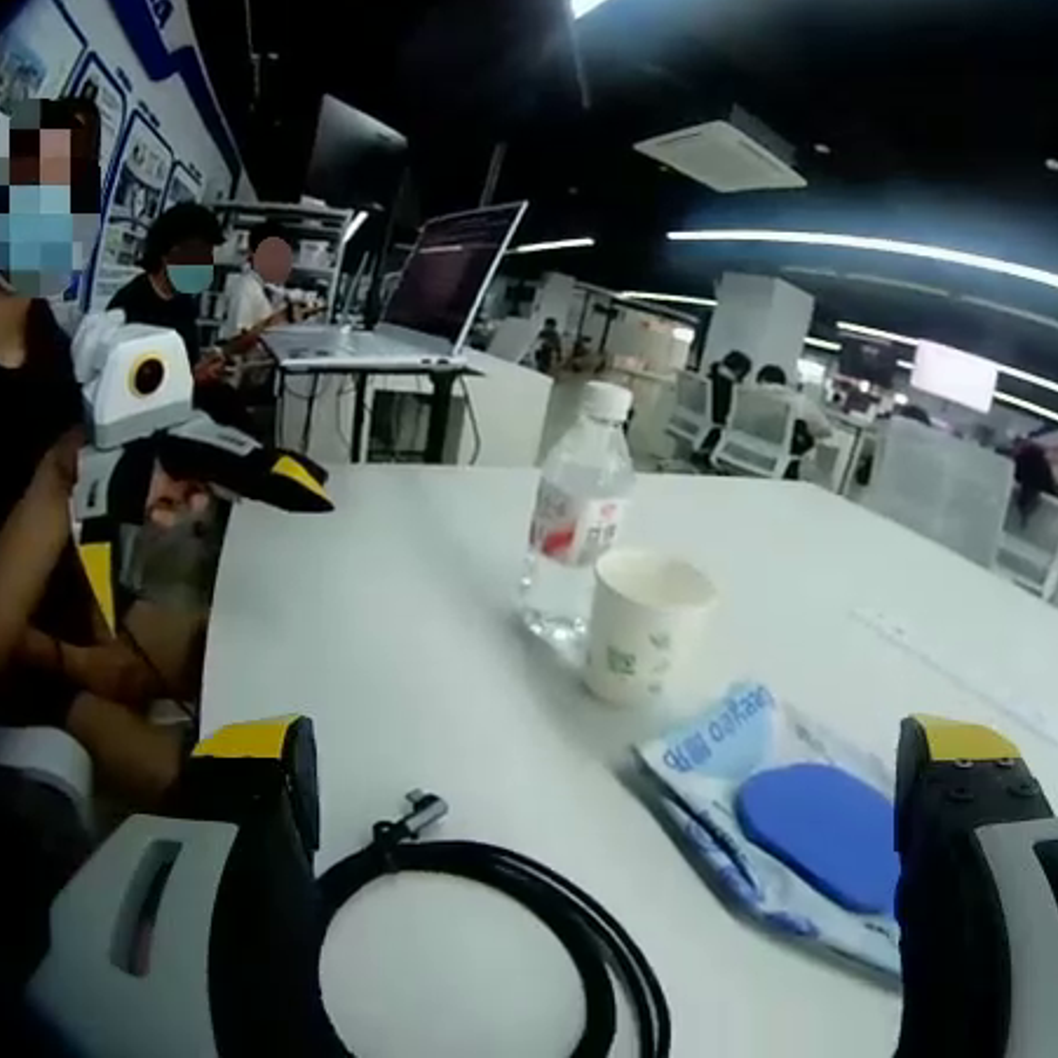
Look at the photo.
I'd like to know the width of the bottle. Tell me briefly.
I'd estimate 5.4 cm.
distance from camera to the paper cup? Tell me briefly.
26.3 cm.
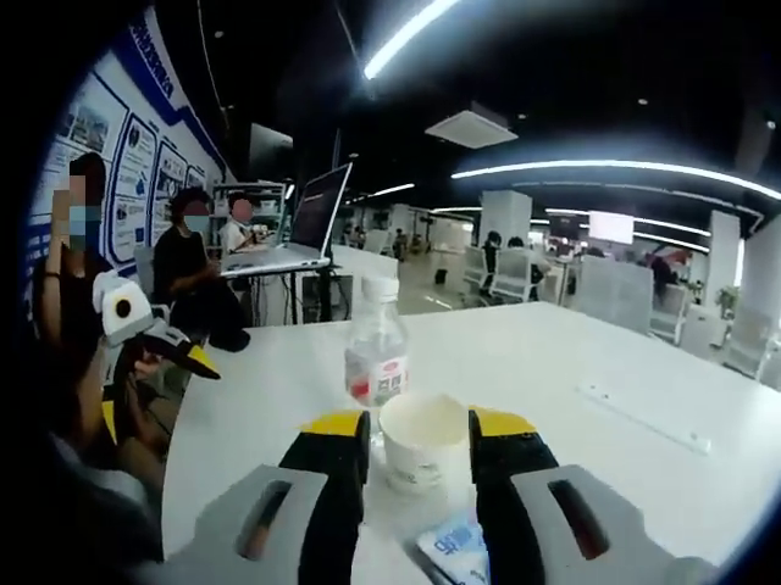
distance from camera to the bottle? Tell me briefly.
21.1 cm.
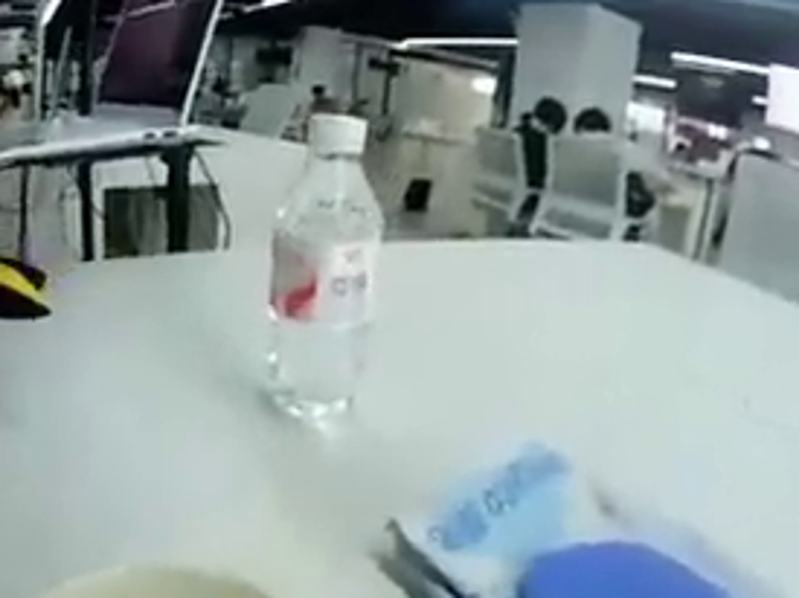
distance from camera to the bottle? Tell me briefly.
32.3 cm.
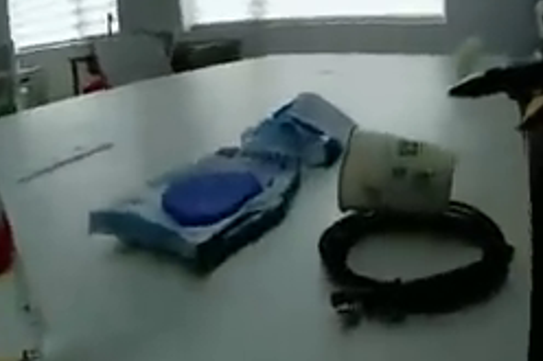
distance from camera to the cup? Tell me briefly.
33.5 cm.
